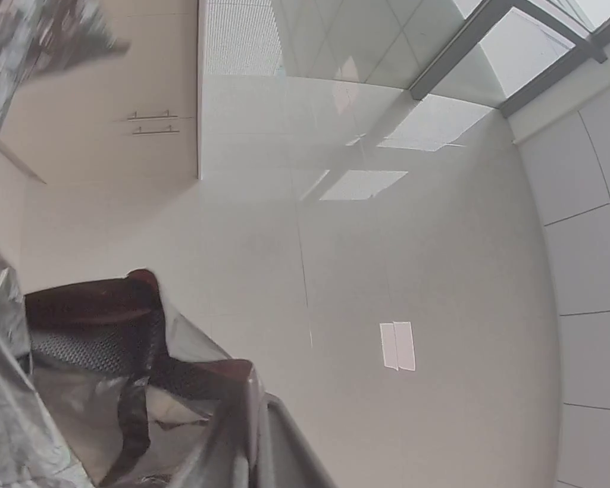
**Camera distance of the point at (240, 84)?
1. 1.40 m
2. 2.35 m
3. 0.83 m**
1

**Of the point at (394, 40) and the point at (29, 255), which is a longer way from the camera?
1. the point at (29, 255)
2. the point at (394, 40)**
2

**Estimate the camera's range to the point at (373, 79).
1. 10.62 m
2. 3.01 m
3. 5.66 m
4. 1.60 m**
4

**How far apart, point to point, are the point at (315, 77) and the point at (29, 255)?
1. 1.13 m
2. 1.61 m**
2

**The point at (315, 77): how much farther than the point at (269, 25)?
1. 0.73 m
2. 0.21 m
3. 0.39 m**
3

